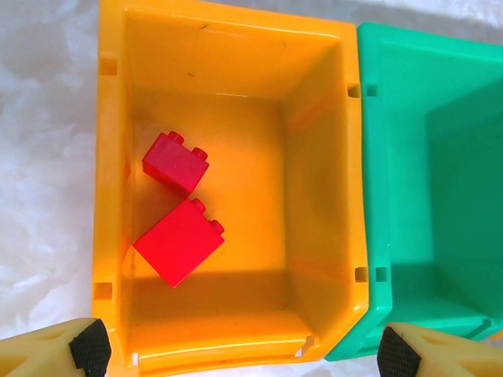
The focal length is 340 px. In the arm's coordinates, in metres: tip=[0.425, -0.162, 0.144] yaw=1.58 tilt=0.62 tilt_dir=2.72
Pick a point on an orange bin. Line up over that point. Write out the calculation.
Orange bin: at (258, 87)
Going straight down, the gripper lands at: (184, 285)
Error right in the picture ≈ 0.040 m
Error up in the picture ≈ 0.125 m
Picture right, in the arm's axes = (cos(yaw), sin(yaw)) = (cos(1.58), sin(1.58)) = (-0.009, 1.000)
Picture up, in the arm's axes = (-sin(yaw), cos(yaw)) = (-1.000, -0.009)
Move = error right * picture right + error up * picture up = 0.040 * (-0.009, 1.000) + 0.125 * (-1.000, -0.009) = (-0.125, 0.039) m
New position = tip + move = (0.425, -0.162) + (-0.125, 0.039) = (0.300, -0.123) m
Distance to move = sqrt((-0.125)^2 + 0.039^2) = 0.131 m
Lined up before the move (within 0.02 m)? 0.131 >= 0.02, so no
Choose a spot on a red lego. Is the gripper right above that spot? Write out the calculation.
Red lego: at (182, 239)
Going straight down, the gripper lands at: (184, 285)
Error right in the picture ≈ -0.006 m
Error up in the picture ≈ 0.028 m
Picture right, in the arm's axes = (cos(yaw), sin(yaw)) = (cos(1.58), sin(1.58)) = (-0.009, 1.000)
Picture up, in the arm's axes = (-sin(yaw), cos(yaw)) = (-1.000, -0.009)
Move = error right * picture right + error up * picture up = -0.006 * (-0.009, 1.000) + 0.028 * (-1.000, -0.009) = (-0.028, -0.006) m
New position = tip + move = (0.425, -0.162) + (-0.028, -0.006) = (0.397, -0.168) m
Distance to move = sqrt((-0.028)^2 + (-0.006)^2) = 0.029 m
Lined up (within 0.02 m)? 0.029 >= 0.02, so no
